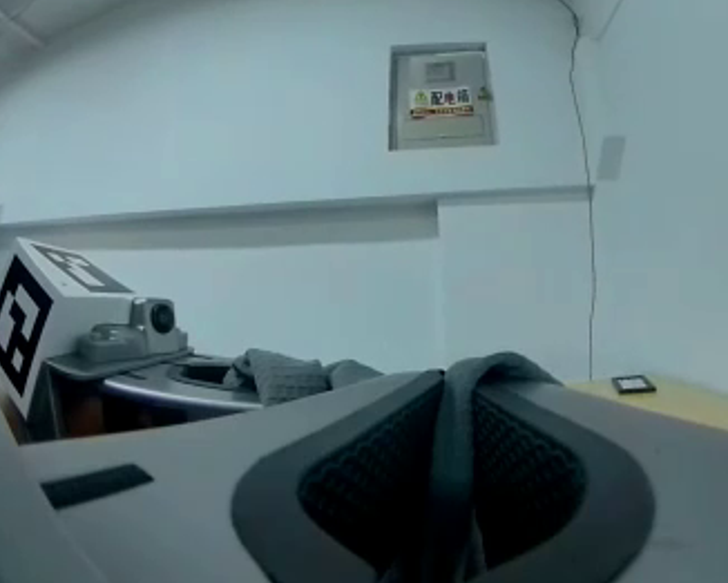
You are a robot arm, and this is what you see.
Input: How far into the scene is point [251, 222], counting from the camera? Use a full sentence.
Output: The camera sees point [251, 222] at a depth of 1.56 metres.
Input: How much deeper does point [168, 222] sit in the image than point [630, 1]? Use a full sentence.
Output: From the camera, point [168, 222] is more distant than point [630, 1] by 1.05 metres.
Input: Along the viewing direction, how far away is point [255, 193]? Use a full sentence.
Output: Seen from the camera, point [255, 193] lies at a depth of 1.42 metres.
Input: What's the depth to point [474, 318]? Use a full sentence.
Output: Point [474, 318] lies at roughly 1.25 metres from the camera.
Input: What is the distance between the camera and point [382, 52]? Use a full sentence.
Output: Point [382, 52] lies at roughly 1.29 metres from the camera.
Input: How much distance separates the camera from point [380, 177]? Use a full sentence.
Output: The photo places point [380, 177] at a depth of 1.29 metres.
